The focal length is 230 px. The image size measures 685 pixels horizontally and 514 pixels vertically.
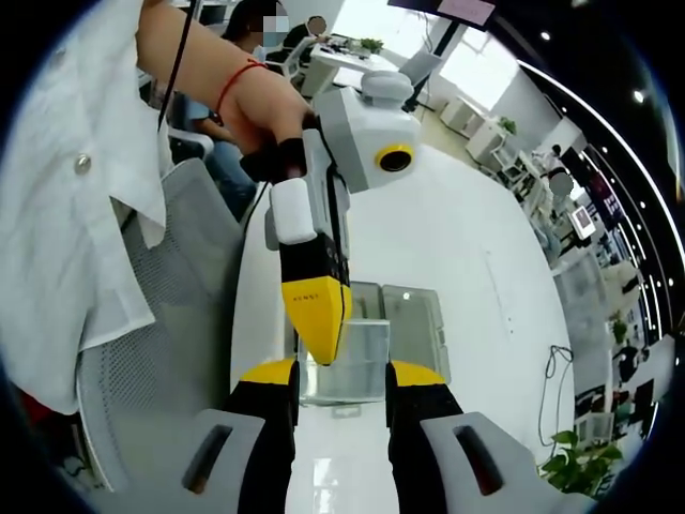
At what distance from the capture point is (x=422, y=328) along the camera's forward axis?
0.330 m

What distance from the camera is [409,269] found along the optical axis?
41.1 cm

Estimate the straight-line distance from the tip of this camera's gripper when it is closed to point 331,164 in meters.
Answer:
0.131

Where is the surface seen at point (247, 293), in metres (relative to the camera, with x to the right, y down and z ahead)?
(-0.131, 0.044, 0.290)

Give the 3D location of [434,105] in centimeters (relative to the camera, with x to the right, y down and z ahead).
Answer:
(201.4, -347.9, 386.0)

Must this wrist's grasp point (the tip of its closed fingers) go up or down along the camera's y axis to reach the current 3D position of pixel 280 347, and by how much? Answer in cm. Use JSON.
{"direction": "down", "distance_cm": 4.9}

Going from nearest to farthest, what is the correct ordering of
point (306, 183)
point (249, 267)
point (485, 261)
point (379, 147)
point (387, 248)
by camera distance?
point (306, 183), point (379, 147), point (249, 267), point (387, 248), point (485, 261)

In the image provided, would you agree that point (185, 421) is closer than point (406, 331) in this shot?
Yes

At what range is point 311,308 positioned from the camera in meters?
0.109

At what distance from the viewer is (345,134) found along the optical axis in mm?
117

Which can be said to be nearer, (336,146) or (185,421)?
(336,146)

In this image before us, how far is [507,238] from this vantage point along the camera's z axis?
652mm

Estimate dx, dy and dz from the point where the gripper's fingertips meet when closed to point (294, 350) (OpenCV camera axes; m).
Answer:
(-0.067, 0.054, 0.149)

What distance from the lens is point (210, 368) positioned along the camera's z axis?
0.228 metres

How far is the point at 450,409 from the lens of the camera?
0.197ft

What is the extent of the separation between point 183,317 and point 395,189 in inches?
19.89

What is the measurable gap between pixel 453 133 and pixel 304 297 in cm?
497.1

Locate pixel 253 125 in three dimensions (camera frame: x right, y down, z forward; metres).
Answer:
(-0.066, -0.100, 0.135)

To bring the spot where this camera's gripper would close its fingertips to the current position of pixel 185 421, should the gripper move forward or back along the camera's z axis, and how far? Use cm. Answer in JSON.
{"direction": "forward", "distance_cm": 2.3}

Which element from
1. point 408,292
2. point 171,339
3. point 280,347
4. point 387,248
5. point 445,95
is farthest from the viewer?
point 445,95

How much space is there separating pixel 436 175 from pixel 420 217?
0.872ft

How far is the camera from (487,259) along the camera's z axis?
0.529m

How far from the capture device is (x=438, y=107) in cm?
387.4

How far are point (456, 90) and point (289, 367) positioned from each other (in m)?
5.618

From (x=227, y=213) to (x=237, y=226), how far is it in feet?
0.105

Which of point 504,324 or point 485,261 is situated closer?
point 504,324

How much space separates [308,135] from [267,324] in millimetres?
242
